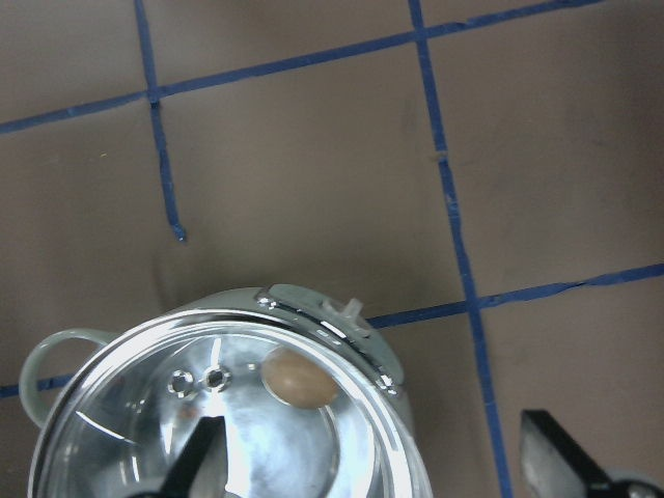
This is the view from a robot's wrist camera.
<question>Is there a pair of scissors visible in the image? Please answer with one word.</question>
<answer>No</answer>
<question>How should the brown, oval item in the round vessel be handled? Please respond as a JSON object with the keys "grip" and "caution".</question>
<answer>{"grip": "gentle and even", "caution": "It looks like an egg and may crack if squeezed or dropped."}</answer>
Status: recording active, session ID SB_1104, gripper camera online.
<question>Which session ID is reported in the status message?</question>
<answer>Session ID SB_1104</answer>
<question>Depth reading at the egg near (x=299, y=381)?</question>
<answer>About 33.8 cm</answer>
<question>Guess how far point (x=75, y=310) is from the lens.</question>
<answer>About 42.8 cm</answer>
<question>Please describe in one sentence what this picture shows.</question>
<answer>A round vessel with a shiny, transparent top and a pale looped handle rests on a brownish surface marked with lines of blue tape, and a brown, egg-shaped item is visible through the top.</answer>
